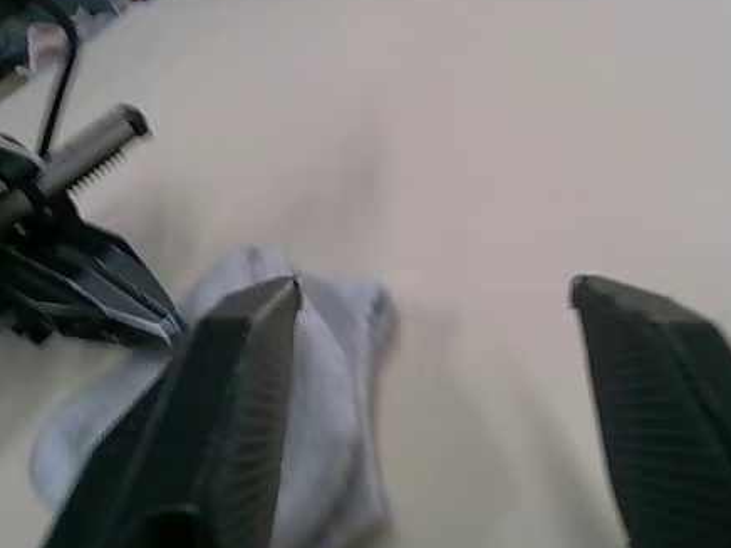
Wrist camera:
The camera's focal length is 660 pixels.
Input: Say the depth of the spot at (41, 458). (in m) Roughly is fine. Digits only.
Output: 0.21
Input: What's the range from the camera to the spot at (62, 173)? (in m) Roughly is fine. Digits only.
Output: 0.22
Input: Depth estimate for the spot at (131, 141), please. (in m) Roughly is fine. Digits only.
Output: 0.24
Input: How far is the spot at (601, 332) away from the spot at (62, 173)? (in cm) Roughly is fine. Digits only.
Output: 19
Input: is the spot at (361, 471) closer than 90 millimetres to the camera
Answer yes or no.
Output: no
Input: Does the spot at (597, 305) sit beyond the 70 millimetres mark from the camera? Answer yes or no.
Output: yes
